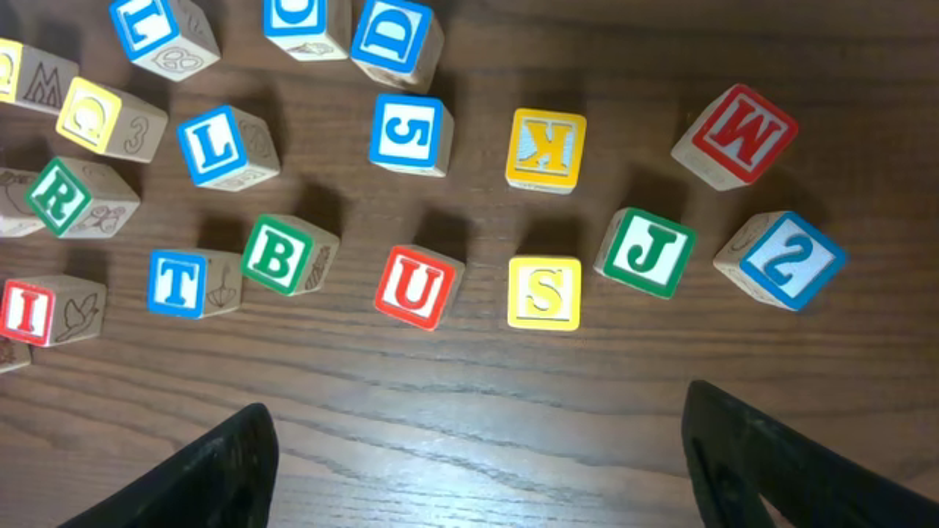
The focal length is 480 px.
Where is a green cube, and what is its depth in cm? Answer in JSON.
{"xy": [647, 247], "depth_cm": 19.3}
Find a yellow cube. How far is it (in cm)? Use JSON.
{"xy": [549, 132], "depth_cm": 19.7}
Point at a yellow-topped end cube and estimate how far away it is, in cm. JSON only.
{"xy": [543, 276], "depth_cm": 20.0}
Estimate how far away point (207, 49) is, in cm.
23.9
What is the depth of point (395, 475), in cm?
24.6
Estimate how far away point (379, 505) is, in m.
0.25
